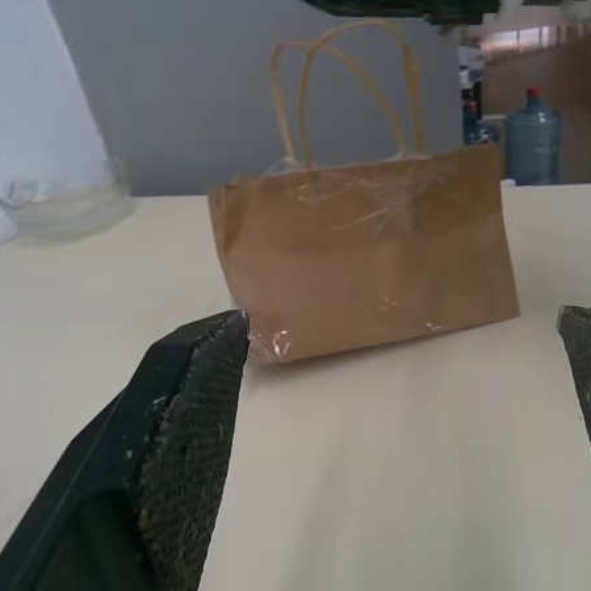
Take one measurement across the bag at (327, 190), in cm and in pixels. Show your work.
True span ~ 18.8 cm
Edge pixels: (211, 212), (500, 159)
Span in pixels = sqrt((500 - 211)**2 + (212 - 159)**2) = 294 px
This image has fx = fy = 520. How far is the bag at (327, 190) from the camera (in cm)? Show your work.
Distance = focal length * true span / span in pixels = 520 * 18.8 / 294 = 33.3 cm
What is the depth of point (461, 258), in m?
0.350
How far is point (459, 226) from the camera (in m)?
0.344
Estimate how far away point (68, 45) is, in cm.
75.5
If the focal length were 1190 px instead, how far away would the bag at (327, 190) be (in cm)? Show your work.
Distance = focal length * true span / span in pixels = 1190 * 18.8 / 294 = 76.1 cm
